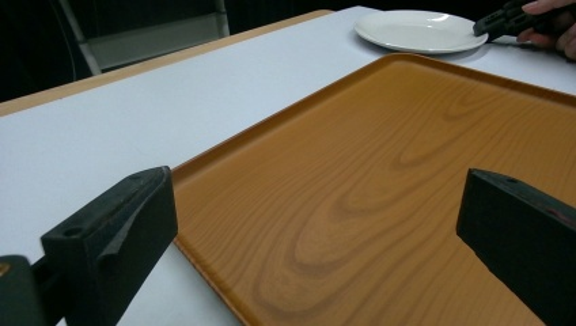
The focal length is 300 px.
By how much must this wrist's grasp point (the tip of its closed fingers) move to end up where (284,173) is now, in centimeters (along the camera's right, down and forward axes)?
(-1.3, 0.1, 13.1)

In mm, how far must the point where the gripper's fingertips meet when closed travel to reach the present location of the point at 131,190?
63

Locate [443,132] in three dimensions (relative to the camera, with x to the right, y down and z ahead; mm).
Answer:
(149, -30, 282)

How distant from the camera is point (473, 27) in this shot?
0.453 meters

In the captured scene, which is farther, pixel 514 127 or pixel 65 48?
pixel 65 48

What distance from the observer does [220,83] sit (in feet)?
1.252

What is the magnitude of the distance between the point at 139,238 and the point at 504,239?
0.299 feet

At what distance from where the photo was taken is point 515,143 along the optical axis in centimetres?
26.5

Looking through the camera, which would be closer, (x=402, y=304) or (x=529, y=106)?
(x=402, y=304)

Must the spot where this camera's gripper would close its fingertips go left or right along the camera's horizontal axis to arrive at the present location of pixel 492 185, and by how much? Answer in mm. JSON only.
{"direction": "right", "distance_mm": 44}

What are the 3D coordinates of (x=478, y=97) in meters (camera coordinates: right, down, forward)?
(0.214, -0.074, 0.328)

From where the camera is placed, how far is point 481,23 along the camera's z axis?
0.438 metres

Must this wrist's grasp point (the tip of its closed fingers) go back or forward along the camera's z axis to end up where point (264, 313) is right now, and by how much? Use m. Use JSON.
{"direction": "forward", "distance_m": 0.046}

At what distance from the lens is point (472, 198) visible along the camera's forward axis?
0.083 metres

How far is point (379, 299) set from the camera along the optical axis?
164 mm

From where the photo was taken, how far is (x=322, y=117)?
306 mm

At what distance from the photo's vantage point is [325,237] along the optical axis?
7.71 inches

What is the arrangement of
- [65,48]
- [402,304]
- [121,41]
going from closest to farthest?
[402,304] < [65,48] < [121,41]

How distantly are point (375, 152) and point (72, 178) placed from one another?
0.264 m

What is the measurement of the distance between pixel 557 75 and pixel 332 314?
42.2cm

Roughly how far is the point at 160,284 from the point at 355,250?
0.121m

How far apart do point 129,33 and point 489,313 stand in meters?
1.671

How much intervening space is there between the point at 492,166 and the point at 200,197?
23.9 cm

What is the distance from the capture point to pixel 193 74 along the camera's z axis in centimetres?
40.5

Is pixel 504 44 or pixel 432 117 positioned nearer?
pixel 432 117

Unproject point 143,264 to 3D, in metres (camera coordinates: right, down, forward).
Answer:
(-0.036, 0.025, 0.073)

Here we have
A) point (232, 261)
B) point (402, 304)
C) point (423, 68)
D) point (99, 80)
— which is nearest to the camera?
point (402, 304)
